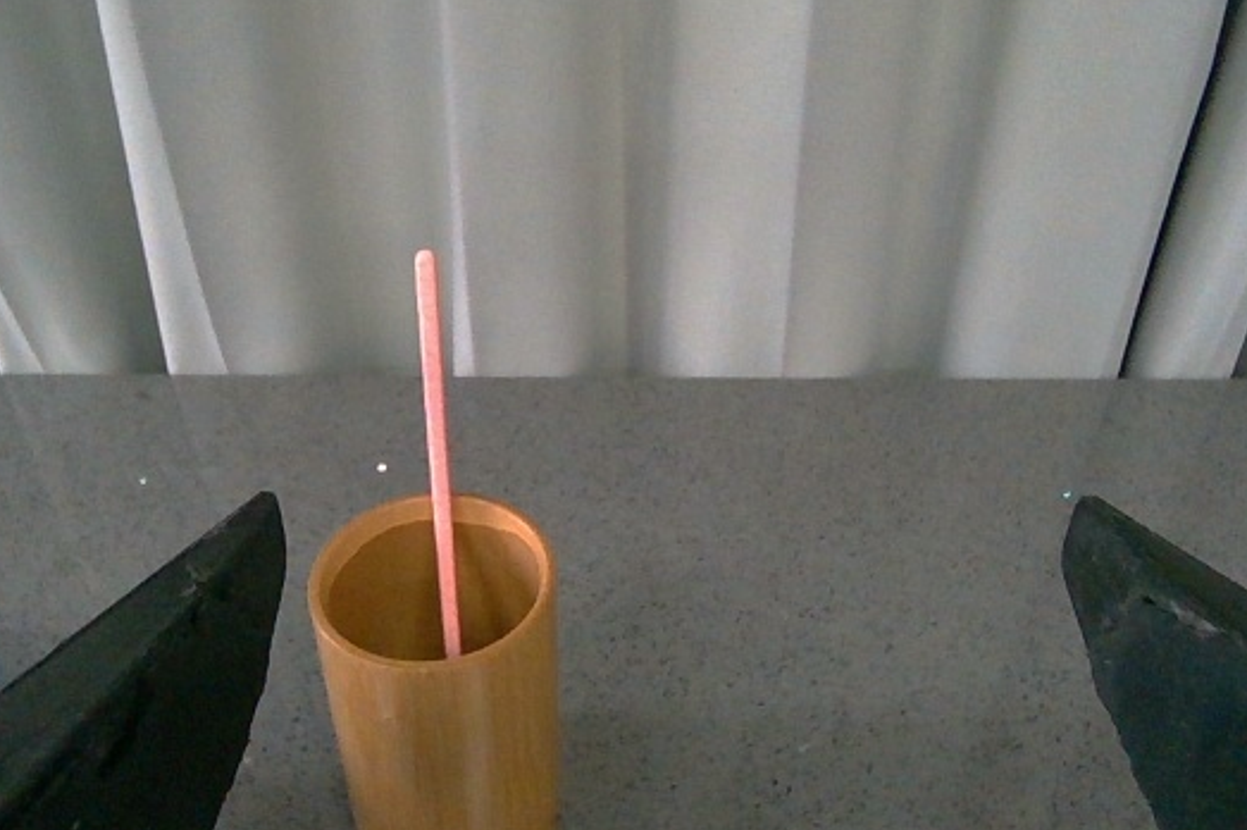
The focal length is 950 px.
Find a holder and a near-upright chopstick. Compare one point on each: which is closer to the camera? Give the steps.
Holder: pixel (430, 711), depth: about 28.9 cm
Near-upright chopstick: pixel (437, 442), depth: about 33.9 cm
Depths: 28.9 < 33.9
Answer: holder
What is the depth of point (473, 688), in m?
0.29
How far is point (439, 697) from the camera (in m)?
0.29
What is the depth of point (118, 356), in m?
0.67
